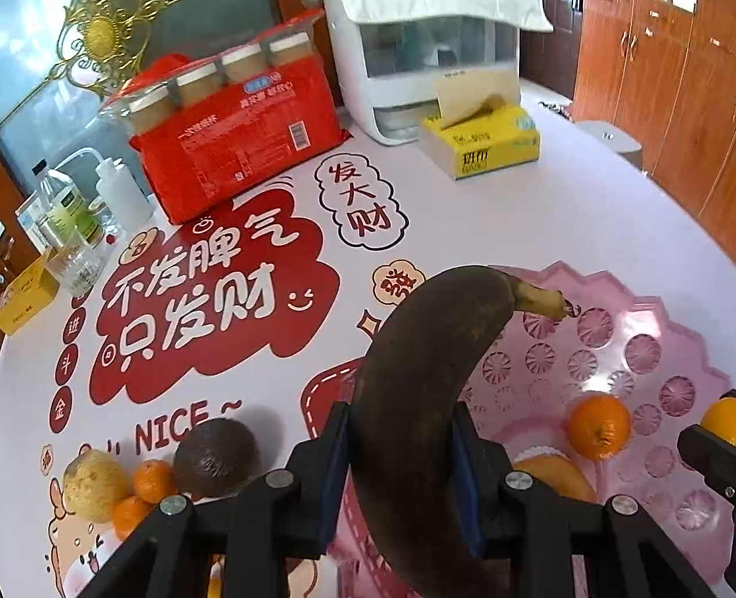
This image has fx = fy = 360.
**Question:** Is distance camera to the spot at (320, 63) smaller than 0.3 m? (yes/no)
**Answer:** No

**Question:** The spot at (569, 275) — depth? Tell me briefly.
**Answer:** It's about 0.221 m away.

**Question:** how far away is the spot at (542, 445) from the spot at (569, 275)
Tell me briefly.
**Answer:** That's roughly 0.122 m.

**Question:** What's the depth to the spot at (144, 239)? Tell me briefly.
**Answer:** The depth is 0.466 m.

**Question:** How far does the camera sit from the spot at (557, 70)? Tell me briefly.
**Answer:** I'd say 2.103 m.

